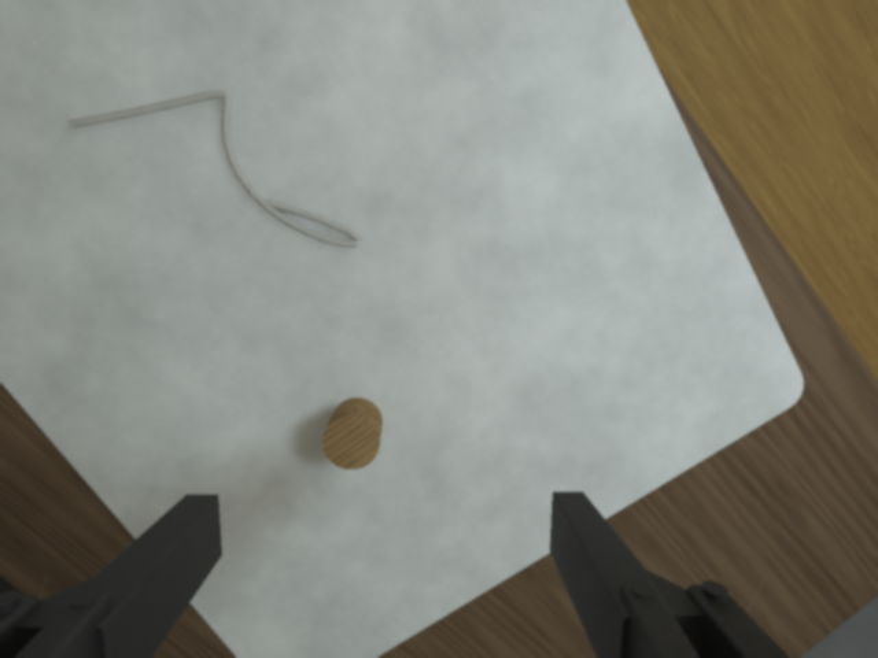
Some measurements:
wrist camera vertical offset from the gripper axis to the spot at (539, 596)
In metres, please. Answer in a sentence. The up/down offset of the spot at (539, 596) from the tool axis, in the tool frame, is 0.156 meters down.
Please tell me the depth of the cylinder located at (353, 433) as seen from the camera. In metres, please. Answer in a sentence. The camera sees the cylinder located at (353, 433) at a depth of 0.258 meters.
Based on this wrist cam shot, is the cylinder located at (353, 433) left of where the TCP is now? yes
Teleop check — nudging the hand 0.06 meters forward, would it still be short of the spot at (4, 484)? yes
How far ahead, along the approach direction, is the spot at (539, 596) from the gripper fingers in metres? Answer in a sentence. The forward offset of the spot at (539, 596) from the gripper's fingertips along the gripper's pointing direction is 0.162 meters.
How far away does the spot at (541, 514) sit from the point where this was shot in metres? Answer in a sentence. From the lens, the spot at (541, 514) is about 0.312 meters away.
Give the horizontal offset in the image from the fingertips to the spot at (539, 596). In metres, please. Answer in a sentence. The side offset from the fingertips to the spot at (539, 596) works out to 0.092 meters to the right.
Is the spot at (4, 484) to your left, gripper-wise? yes
